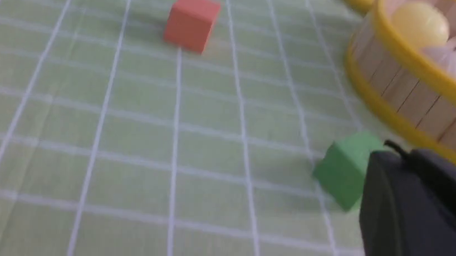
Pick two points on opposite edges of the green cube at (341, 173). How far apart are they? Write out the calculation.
Physical span ≈ 4.4 cm
Edges: (332, 196), (360, 131)
Span in the image = √((360 - 332)² + (196 - 131)²) = 71 px
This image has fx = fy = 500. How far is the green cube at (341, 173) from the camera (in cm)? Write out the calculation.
Depth = focal length × physical span / span in the image = 500 × 4.4 / 71 = 31.0 cm
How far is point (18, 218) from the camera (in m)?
0.244
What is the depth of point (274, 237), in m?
0.279
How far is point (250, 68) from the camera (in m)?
0.415
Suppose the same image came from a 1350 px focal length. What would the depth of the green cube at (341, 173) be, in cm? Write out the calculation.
Depth = focal length × physical span / span in the image = 1350 × 4.4 / 71 = 83.7 cm
